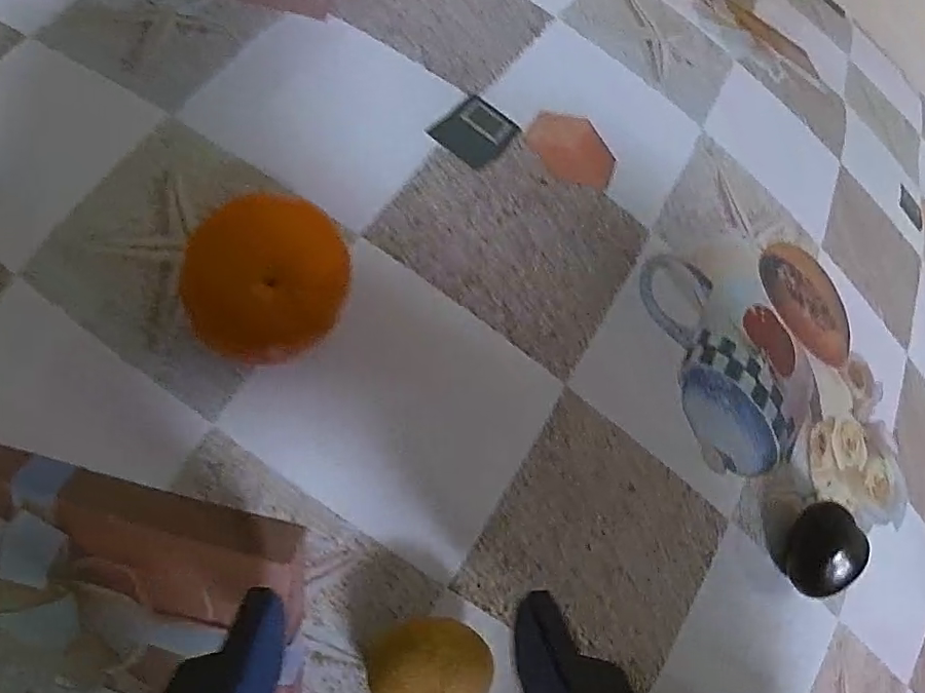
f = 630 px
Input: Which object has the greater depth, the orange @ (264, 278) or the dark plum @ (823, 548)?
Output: The dark plum
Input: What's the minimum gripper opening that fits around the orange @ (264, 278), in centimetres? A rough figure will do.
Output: 4 centimetres
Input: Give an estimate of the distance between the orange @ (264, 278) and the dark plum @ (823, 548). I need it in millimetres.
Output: 167 millimetres
